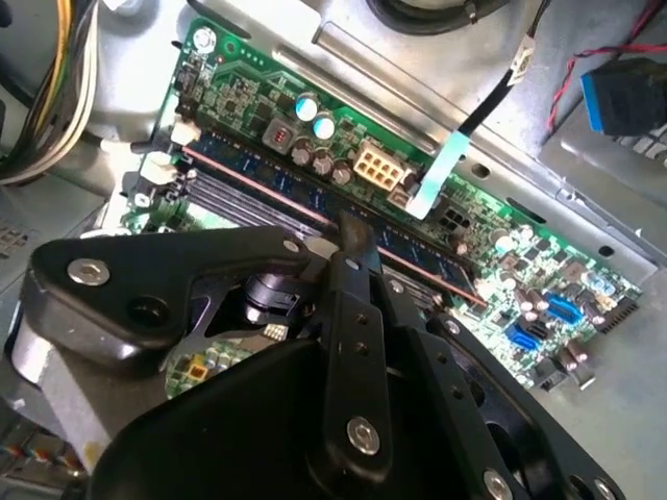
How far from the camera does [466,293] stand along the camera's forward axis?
175mm

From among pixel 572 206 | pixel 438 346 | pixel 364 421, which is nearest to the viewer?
pixel 364 421

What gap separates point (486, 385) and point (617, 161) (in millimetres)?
97

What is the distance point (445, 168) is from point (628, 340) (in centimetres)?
14.3

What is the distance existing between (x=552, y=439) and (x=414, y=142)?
0.122 m

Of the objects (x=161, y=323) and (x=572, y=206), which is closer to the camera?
(x=161, y=323)

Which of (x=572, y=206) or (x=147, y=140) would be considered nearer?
(x=147, y=140)

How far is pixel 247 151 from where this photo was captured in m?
0.157

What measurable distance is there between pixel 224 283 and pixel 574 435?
21.3cm

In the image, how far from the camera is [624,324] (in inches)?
8.45

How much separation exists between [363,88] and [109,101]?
10.3 cm

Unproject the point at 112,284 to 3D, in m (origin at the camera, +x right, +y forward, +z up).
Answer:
(-0.038, 0.070, -0.006)

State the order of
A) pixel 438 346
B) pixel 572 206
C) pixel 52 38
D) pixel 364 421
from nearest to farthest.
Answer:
pixel 364 421 < pixel 438 346 < pixel 52 38 < pixel 572 206

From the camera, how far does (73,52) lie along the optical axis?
0.490 feet

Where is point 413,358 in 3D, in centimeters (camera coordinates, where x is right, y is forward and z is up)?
(1.8, 9.1, -2.4)

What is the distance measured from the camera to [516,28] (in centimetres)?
15.6

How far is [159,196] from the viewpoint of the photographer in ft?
0.536

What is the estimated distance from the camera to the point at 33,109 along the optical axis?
157 millimetres

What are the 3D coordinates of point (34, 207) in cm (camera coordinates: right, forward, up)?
(-11.7, 16.0, 1.6)

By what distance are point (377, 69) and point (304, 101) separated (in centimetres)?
3.7

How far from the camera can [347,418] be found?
0.065m

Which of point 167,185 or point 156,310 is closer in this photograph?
point 156,310

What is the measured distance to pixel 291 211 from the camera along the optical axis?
0.168 m
